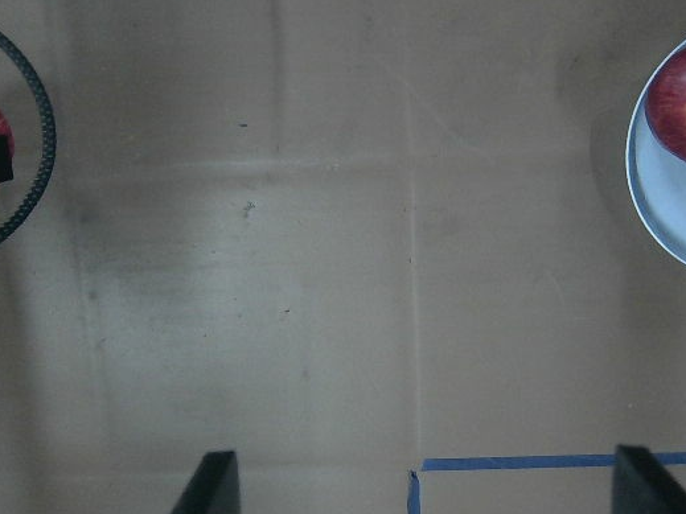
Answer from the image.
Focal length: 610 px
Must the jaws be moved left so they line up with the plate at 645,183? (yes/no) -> No.
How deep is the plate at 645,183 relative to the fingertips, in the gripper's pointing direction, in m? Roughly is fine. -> Approximately 0.28 metres.
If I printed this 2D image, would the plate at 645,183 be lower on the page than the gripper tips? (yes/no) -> No.
